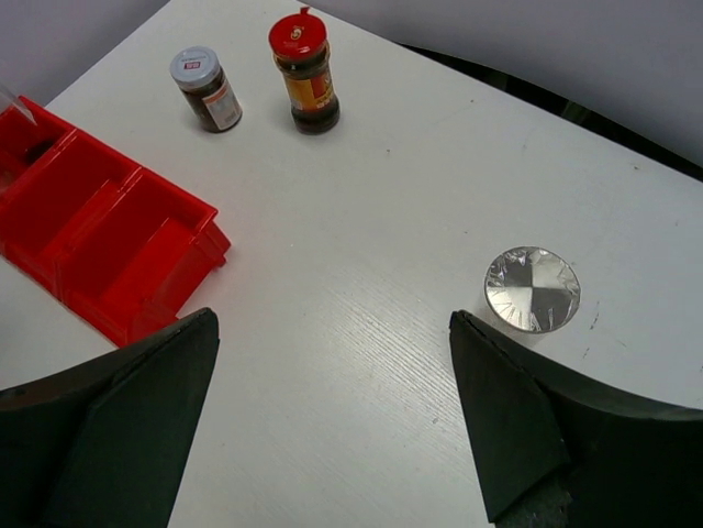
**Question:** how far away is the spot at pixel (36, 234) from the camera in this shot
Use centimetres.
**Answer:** 54.4 cm

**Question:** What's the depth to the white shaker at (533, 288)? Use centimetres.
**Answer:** 31.7 cm

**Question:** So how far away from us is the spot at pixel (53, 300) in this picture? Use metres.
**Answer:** 0.532 m

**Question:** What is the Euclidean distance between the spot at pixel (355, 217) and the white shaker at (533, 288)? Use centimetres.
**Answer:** 26.4 cm

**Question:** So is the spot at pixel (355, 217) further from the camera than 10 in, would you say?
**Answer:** Yes

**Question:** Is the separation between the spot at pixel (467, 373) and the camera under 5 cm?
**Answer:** No

